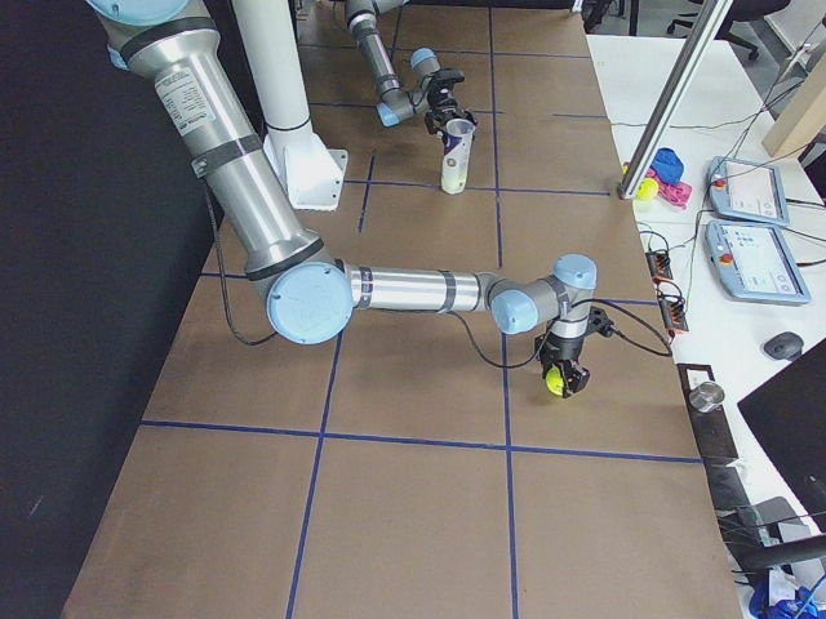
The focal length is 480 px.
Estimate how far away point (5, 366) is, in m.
0.770
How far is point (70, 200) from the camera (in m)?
0.878
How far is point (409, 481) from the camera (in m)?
0.968
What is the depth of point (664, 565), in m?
0.883
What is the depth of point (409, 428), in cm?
102.8
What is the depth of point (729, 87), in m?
1.991
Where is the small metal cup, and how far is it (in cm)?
(705, 396), 108.3 cm
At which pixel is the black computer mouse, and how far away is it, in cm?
(784, 346), 122.9 cm
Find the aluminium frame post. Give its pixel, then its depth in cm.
(704, 29), 103.0 cm
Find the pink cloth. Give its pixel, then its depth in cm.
(679, 194), 157.8 cm
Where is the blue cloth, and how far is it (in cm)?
(666, 163), 167.9 cm
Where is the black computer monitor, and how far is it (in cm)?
(787, 413), 88.1 cm
